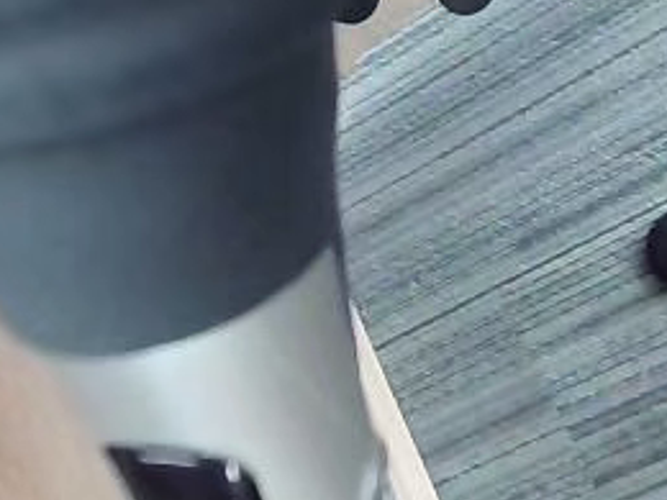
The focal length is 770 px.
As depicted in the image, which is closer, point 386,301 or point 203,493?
point 203,493

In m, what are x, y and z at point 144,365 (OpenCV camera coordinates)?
(-0.015, 0.009, 0.064)

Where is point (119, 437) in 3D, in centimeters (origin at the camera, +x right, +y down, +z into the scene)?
(-1.8, 1.6, 7.0)

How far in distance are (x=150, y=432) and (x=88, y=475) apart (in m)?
0.633

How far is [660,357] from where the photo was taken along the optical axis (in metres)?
0.561

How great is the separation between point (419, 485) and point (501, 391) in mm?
96

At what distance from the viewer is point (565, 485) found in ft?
1.923

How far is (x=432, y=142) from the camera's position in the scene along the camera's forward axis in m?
0.629

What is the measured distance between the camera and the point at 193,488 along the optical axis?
0.070m

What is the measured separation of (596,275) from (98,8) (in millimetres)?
570

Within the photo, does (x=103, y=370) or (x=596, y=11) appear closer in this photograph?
(x=103, y=370)

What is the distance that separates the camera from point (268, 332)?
67mm

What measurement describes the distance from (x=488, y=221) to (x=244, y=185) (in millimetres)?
564

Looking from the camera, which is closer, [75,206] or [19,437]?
[75,206]

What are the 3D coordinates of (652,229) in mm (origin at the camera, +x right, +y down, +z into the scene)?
(234, -15, 563)

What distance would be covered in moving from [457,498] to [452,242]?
198mm

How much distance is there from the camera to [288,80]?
0.061 m

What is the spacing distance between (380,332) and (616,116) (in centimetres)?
25.3

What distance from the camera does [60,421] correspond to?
662 millimetres

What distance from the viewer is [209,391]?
0.214 ft

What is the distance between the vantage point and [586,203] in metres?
0.582
